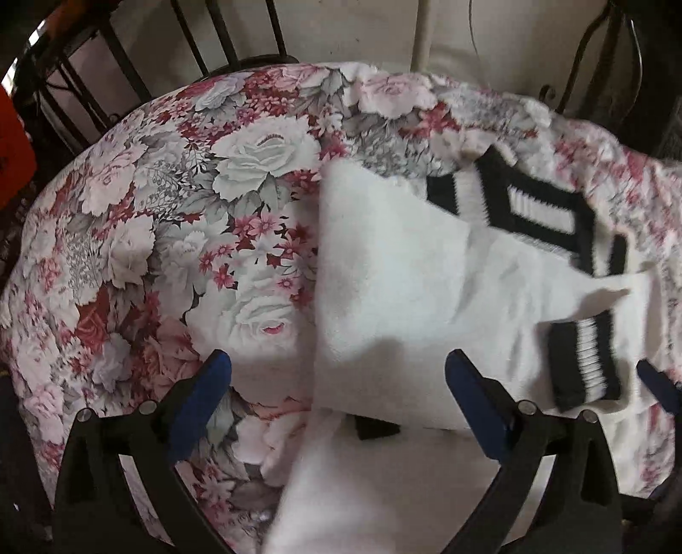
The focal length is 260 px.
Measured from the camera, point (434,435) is 5 in away.
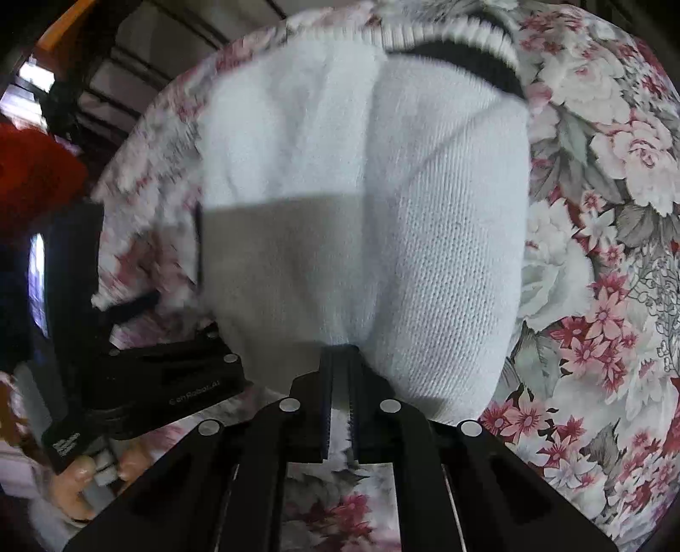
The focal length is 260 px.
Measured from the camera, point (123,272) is 11 in away.
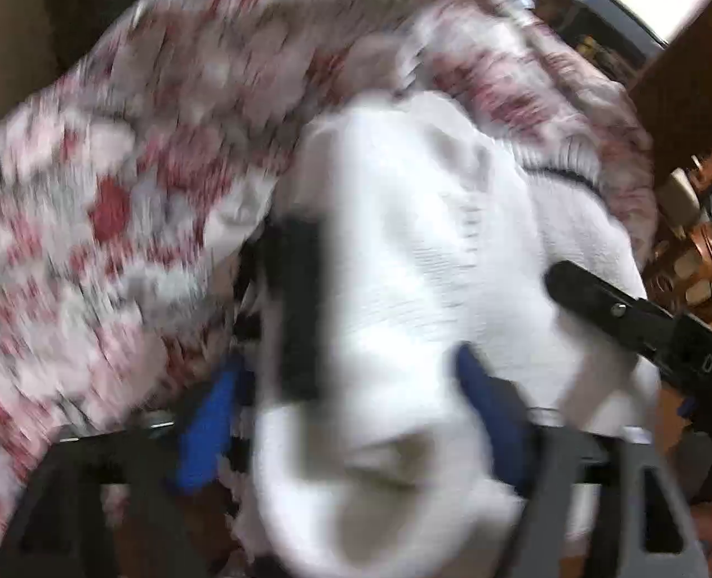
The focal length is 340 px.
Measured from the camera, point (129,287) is 11 in away.
